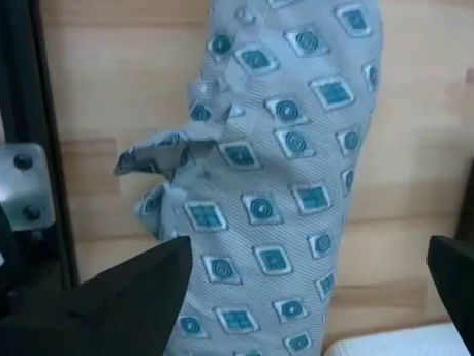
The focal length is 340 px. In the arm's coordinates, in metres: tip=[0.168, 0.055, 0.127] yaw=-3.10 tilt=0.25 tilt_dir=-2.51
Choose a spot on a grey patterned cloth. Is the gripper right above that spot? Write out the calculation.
Grey patterned cloth: at (256, 161)
Where the gripper would land: (276, 201)
Offset right in the image ≈ -0.010 m
Offset up in the image ≈ 0.020 m
Image right, in the arm's axes = (cos(yaw), sin(yaw)) = (cos(-3.10), sin(-3.10)) = (-0.999, -0.042)
Image up, in the arm's axes = (-sin(yaw), cos(yaw)) = (0.042, -0.999)
Move = offset right × image right + offset up × image up = -0.010 × (-0.999, -0.042) + 0.020 × (0.042, -0.999) = (0.011, -0.020) m
Target = tip + move = (0.168, 0.055) + (0.011, -0.020) = (0.179, 0.035) m
Distance to move = √(0.011² + (-0.020)²) = 0.023 m
Lined up (within 0.02 m)? 0.023 ≥ 0.02, so no
